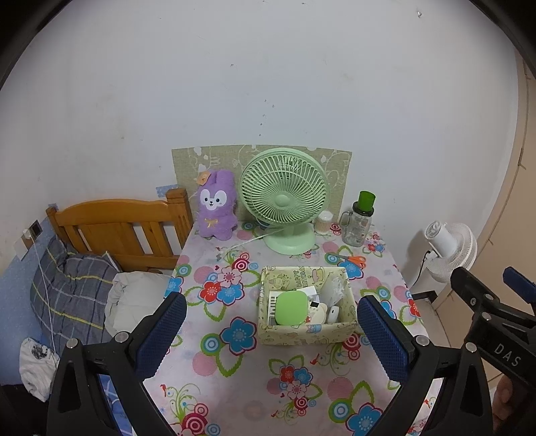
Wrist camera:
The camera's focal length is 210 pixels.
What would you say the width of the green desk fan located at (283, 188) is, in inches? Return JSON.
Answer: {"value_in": 8.6}
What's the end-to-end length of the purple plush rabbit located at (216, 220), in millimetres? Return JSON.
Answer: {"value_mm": 224}
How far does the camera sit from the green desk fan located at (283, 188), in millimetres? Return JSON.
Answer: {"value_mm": 452}
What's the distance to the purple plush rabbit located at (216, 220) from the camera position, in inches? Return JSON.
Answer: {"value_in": 25.3}
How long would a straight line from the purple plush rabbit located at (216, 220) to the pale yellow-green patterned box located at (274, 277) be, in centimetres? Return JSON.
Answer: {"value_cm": 28.3}
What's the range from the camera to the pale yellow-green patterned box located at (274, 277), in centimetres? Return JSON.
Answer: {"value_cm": 48.2}
